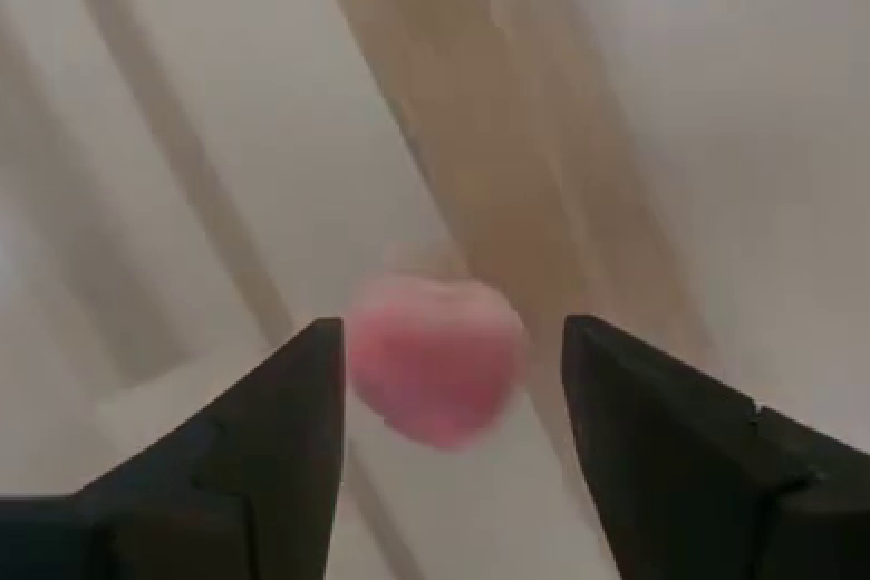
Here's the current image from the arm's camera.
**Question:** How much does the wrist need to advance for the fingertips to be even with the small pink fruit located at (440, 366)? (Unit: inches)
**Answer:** 0.2 inches

